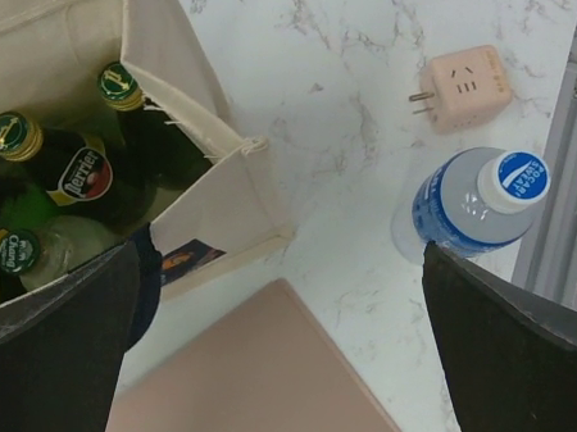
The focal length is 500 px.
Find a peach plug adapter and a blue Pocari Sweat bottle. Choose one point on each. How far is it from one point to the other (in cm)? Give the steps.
Peach plug adapter: pixel (463, 83), depth ≈ 42.1 cm
Blue Pocari Sweat bottle: pixel (477, 203), depth ≈ 27.9 cm
Difference in the image plane ≈ 10.6 cm
Depth difference = 42.1 − 27.9 = 14.2 cm
Total distance = √(difference in the image plane² + depth difference²) = √(10.6² + 14.2²) = 17.7 cm
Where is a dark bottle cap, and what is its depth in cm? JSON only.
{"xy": [13, 132], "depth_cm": 28.7}
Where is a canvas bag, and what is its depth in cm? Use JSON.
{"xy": [22, 35], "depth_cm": 26.0}
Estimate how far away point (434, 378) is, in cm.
42.6
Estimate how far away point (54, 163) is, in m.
0.32
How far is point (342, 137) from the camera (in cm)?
47.6
